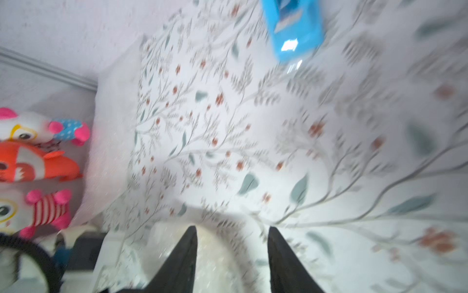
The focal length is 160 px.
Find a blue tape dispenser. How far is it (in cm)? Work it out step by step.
Location: (293, 17)
Endpoints: (269, 31), (321, 22)
Size in the image = sqrt((321 - 269)^2 + (31 - 22)^2) = 53 px
True size ≈ 5.2 cm
Distance from the camera = focal length * true size / size in the image = 160 * 5.2 / 53 = 15.7 cm
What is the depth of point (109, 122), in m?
0.493
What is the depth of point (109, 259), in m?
0.180
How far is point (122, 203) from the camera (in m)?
0.401
